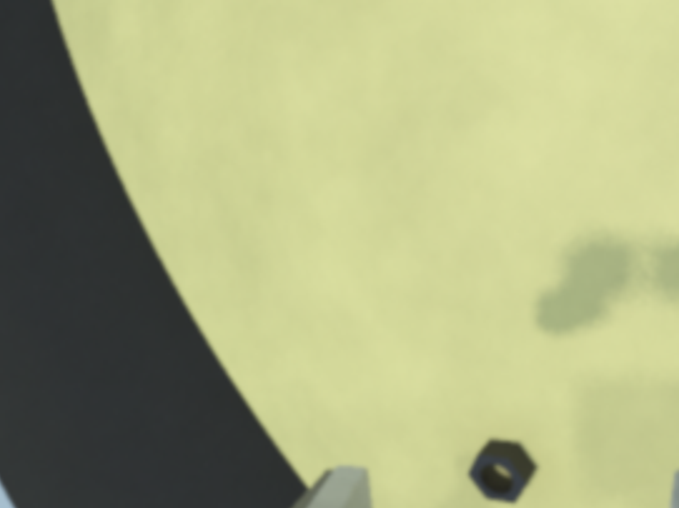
Point (144, 61) — depth? Roughly is fine. 337 millimeters.
distance camera point (625, 163)
Roughly is fine. 160 millimeters.
How far is point (211, 326) to point (279, 133)? Roughly is fine. 145 millimeters.
